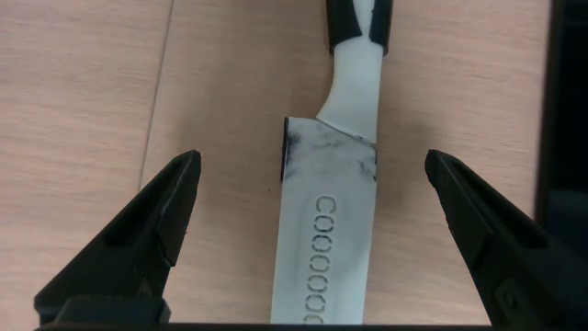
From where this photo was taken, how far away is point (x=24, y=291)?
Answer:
17.0 centimetres
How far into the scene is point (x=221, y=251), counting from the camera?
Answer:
17.4 centimetres
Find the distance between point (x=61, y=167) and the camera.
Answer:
17.7 centimetres
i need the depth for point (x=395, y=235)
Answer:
17.4 centimetres
